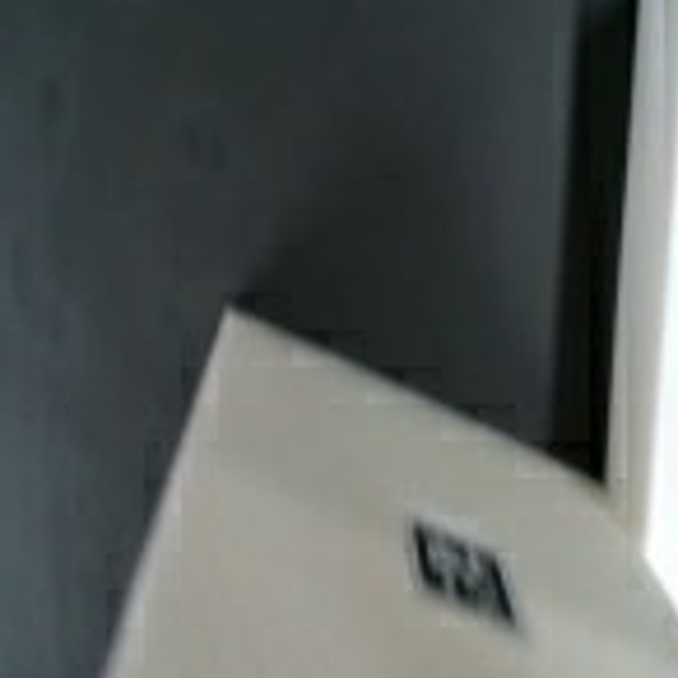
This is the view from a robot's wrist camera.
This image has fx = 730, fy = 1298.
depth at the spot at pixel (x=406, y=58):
8 inches
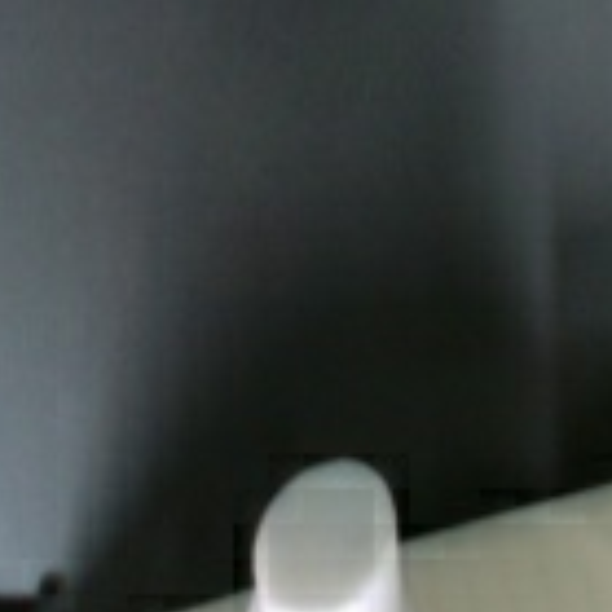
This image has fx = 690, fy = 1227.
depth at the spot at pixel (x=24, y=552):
5 inches
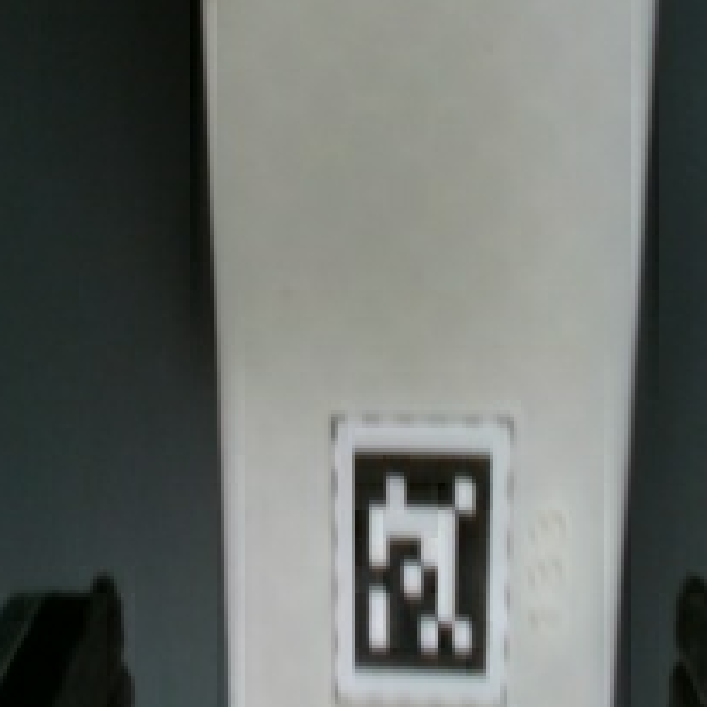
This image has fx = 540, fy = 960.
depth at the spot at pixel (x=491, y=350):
3 inches
